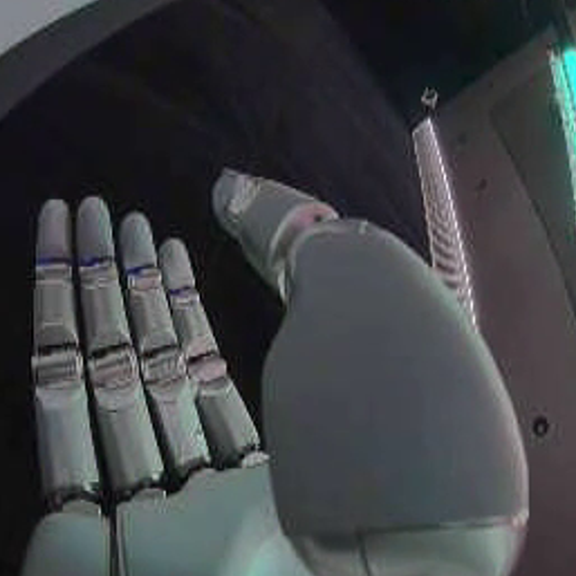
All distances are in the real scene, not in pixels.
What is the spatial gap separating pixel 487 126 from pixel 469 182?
537 mm

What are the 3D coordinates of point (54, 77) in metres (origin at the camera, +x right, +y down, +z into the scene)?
(-0.226, -0.168, 0.214)

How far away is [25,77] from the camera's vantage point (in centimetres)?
18.1

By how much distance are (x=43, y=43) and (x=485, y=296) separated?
225.3cm

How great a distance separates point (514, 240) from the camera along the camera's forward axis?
175.2cm

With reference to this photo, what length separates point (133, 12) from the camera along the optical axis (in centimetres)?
30.2

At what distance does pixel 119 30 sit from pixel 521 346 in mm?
2054

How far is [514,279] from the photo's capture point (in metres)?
1.665

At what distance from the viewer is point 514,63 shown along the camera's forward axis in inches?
86.75

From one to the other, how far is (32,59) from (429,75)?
11.319 ft

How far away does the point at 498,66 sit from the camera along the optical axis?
7.804 feet

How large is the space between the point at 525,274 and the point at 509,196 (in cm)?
57.6

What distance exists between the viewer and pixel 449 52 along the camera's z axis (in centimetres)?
249.5

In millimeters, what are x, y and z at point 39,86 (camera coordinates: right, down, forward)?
(-231, -154, 200)

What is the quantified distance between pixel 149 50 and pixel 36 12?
0.204 meters

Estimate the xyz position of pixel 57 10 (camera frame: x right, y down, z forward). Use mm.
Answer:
(-182, -181, 158)

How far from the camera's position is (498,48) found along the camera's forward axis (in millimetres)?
2314

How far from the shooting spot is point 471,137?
241.1 cm
